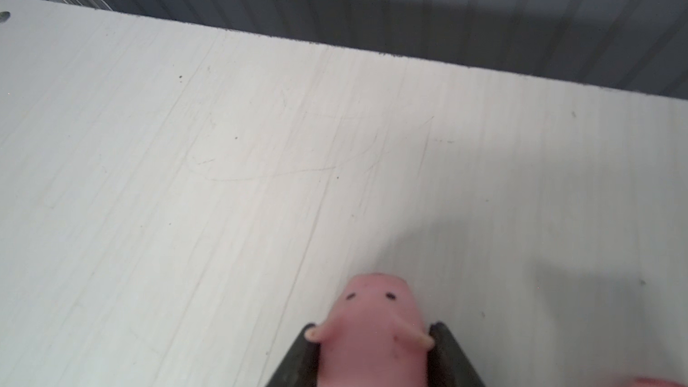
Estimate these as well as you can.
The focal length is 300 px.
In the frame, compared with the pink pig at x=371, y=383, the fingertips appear higher.
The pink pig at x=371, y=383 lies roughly 2.1 centimetres from the fingertips.
